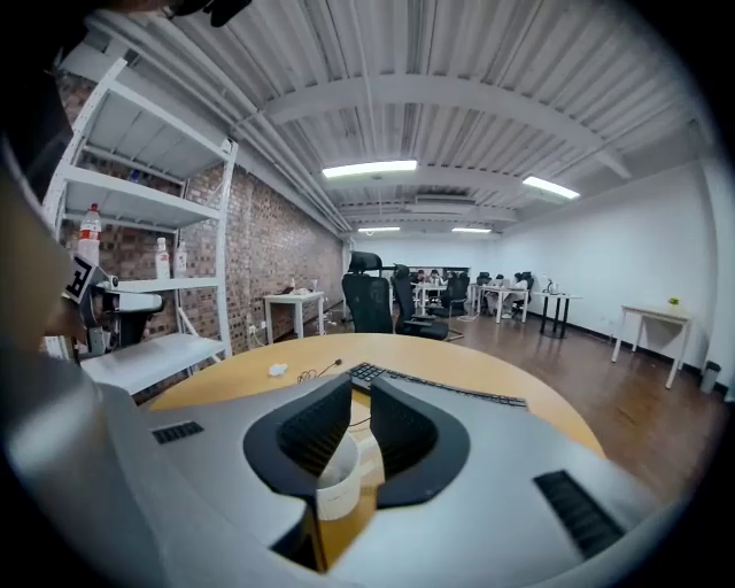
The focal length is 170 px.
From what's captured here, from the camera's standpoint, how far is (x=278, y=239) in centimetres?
242.6

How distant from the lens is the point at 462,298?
2468mm

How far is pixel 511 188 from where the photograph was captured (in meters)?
2.341

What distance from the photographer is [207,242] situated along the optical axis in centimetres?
127.1

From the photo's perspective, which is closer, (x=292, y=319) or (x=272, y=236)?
(x=272, y=236)

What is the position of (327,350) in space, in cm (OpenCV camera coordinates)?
(-14.3, 21.7, 62.3)

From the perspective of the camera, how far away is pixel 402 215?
14.380ft

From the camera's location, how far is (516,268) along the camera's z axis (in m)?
3.757

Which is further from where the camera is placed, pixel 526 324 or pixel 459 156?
pixel 526 324

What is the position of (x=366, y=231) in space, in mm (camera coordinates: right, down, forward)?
(21, -1774, 4841)

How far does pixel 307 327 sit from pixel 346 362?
2.867 m

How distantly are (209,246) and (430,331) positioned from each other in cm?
226.0

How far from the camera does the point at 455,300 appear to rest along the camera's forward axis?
2.412 metres

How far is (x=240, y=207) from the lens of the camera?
64.12 inches

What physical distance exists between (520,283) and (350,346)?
4.667 metres

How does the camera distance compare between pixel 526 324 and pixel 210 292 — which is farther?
pixel 526 324

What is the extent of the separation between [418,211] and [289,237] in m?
2.896
